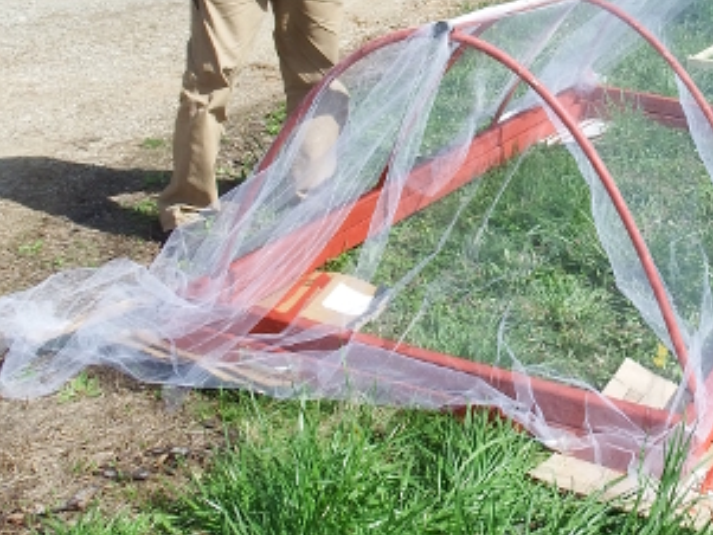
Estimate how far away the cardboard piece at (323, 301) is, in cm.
371.9
